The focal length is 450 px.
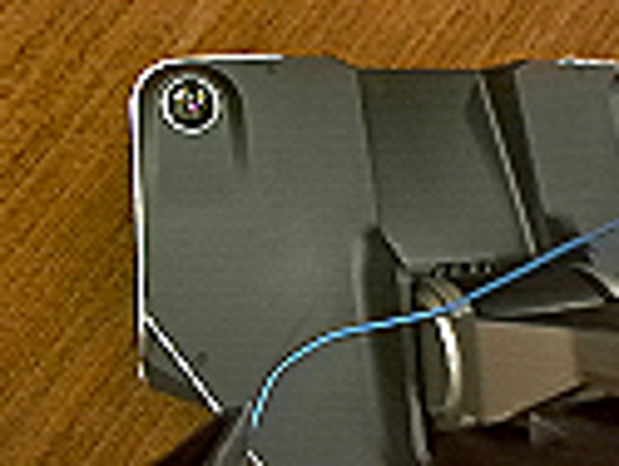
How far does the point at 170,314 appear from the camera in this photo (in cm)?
40.0

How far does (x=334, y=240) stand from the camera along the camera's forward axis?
431 millimetres

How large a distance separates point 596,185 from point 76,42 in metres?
0.746

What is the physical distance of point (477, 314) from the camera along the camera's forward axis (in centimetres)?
34.7

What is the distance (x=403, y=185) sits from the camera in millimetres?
502

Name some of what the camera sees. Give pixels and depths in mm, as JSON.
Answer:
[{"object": "wood floor", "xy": [7, 250], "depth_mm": 647}]

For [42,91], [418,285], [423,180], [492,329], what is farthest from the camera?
[42,91]

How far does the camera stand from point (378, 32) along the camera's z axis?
2.610ft

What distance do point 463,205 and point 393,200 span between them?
82 millimetres

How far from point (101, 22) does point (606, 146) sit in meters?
0.728

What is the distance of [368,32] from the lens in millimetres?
791

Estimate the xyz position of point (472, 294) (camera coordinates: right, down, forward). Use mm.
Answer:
(132, 50, 362)

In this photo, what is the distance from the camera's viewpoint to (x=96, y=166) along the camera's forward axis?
2.221ft

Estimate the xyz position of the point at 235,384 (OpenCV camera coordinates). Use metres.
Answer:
(-0.065, 0.133, 0.396)

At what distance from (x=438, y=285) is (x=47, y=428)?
0.597 meters

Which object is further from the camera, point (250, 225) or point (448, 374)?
point (250, 225)

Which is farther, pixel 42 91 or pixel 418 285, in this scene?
pixel 42 91

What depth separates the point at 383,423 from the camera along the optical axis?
0.394 meters
